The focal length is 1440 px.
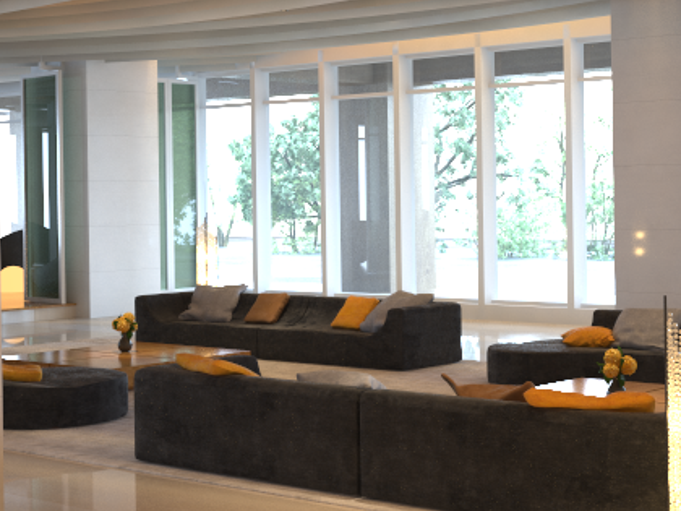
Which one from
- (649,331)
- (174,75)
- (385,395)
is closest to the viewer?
(385,395)

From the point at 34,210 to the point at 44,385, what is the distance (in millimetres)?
10335

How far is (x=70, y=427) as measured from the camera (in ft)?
34.0

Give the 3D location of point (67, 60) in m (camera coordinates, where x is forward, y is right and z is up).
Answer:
(19.65, -3.69, 2.64)

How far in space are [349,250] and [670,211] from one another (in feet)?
23.5

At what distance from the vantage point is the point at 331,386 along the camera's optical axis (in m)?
7.87

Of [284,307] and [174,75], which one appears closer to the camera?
[284,307]

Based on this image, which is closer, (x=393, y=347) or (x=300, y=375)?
(x=300, y=375)

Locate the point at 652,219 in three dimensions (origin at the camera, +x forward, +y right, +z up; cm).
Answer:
(1389, 305, 35)

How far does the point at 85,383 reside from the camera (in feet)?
34.1

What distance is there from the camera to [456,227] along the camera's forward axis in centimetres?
1890

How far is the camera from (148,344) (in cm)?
1390

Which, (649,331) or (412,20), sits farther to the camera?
(412,20)

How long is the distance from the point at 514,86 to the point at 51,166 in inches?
257

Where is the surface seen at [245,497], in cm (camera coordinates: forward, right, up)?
(790, -51, -131)

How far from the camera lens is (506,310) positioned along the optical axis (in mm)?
18146

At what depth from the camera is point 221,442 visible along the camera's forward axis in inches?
331

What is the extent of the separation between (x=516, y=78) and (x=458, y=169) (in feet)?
4.88

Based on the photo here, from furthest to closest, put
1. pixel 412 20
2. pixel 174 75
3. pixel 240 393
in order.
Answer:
pixel 174 75, pixel 412 20, pixel 240 393

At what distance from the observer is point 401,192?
19261mm

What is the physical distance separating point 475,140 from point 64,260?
5.92 metres

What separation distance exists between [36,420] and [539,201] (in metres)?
9.20

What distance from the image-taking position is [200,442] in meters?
8.52
